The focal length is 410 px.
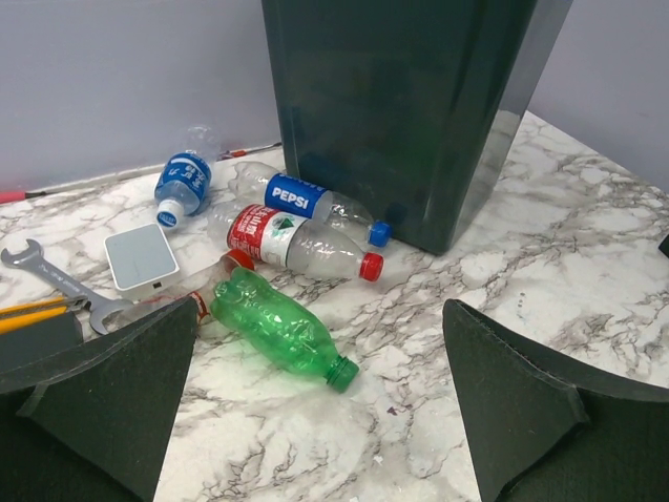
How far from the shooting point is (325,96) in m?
0.462

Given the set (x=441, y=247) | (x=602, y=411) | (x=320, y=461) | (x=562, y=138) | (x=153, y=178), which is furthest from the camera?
(x=562, y=138)

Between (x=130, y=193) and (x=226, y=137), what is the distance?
0.187m

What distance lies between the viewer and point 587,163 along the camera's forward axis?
71.4 centimetres

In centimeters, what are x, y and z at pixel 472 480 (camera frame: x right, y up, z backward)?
(11.6, -19.3, -33.9)

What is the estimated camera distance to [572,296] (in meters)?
0.488

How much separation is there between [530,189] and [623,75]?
0.916 ft

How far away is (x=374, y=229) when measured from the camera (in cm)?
50.5

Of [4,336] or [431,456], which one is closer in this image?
[431,456]

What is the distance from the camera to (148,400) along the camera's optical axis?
110mm

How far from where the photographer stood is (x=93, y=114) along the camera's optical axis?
60.6 centimetres

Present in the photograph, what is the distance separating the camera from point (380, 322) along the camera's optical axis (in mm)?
455

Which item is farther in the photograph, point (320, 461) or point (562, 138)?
point (562, 138)

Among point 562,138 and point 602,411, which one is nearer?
point 602,411

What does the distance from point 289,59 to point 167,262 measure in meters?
0.271

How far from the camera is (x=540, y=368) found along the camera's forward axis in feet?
0.276

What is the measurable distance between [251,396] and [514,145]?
640mm

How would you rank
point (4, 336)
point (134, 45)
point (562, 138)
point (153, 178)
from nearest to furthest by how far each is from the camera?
point (4, 336) → point (134, 45) → point (153, 178) → point (562, 138)

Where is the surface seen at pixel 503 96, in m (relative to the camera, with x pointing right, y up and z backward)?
(0.155, 0.142, -0.376)

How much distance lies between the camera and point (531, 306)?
1.566ft

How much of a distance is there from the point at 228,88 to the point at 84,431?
2.163 ft

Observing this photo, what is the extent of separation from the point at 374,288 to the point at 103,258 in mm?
342

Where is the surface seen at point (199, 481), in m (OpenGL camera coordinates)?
(-0.112, -0.190, -0.334)
